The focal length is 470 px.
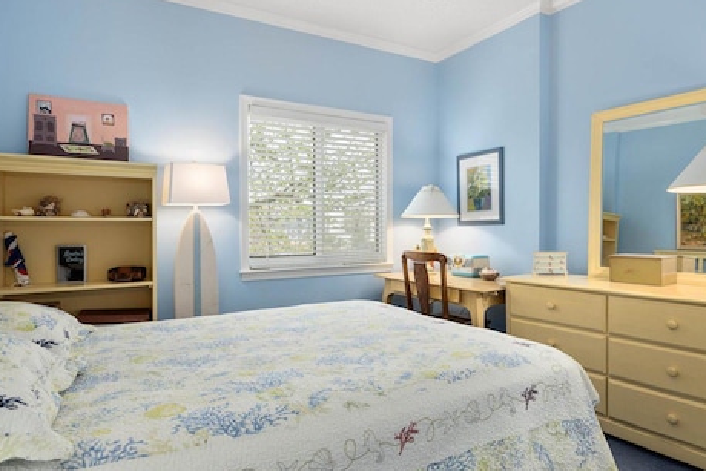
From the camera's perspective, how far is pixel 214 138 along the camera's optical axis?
3.46 metres

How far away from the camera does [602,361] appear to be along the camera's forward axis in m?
2.48

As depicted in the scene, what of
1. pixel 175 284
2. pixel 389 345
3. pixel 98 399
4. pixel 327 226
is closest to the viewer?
pixel 98 399

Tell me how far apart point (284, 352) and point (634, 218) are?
2.33 m

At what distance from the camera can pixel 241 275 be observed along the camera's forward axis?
3532mm

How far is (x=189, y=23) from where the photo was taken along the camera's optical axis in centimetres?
340

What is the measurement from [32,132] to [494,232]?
323cm

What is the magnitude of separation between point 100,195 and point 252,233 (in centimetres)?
102

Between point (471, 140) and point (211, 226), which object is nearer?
point (211, 226)

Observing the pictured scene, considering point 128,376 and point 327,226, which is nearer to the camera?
point 128,376

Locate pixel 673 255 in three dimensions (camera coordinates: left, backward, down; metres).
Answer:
(-1.82, -2.63, 0.12)

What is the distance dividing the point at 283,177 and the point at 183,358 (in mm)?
2268

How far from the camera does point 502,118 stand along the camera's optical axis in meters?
3.79

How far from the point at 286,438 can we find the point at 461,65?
3.86 metres

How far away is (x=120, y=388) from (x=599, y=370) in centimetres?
233

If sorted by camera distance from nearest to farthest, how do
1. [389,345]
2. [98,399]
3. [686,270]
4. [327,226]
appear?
[98,399] → [389,345] → [686,270] → [327,226]

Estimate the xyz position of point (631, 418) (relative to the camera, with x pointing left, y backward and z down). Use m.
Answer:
(-1.44, -2.36, 0.95)

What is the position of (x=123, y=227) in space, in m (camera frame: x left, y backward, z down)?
(1.48, -3.14, -0.04)

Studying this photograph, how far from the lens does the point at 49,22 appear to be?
2999mm

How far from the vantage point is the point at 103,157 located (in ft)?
9.85

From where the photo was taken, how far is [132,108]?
3197 mm

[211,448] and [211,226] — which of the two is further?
[211,226]

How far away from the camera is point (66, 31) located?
3.04 m
